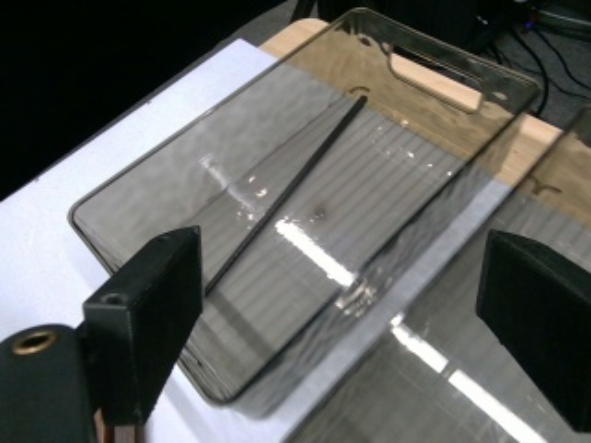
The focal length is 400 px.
Given the surface at [492, 414] and the surface at [542, 131], return the one farther from the camera.
=> Probably the surface at [542, 131].
Please report the distance between the lens and the surface at [353, 251].
=> Its depth is about 28.3 cm.
Camera-to-surface at [379, 307] range?
=> Around 26.0 cm.
